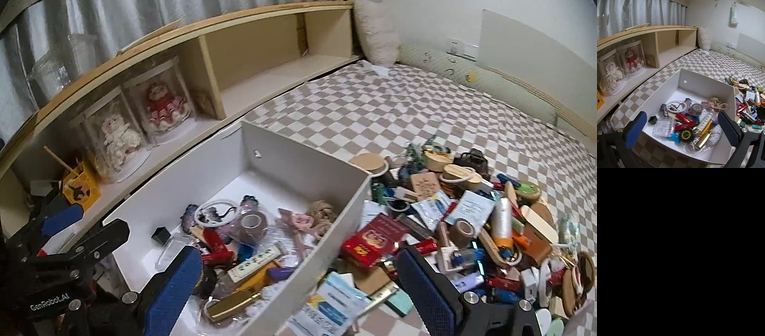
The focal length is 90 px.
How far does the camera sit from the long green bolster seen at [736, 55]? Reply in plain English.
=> Its depth is about 38.6 in.
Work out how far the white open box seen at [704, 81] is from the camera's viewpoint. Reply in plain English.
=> 14.7 in or so.
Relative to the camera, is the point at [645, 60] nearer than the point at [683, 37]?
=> Yes
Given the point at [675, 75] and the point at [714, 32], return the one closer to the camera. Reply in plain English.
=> The point at [675, 75], it seems.
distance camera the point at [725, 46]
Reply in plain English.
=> The point at [725, 46] sits about 43.5 in away.
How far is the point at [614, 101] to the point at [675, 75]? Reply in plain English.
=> Straight line: 12.9 in.
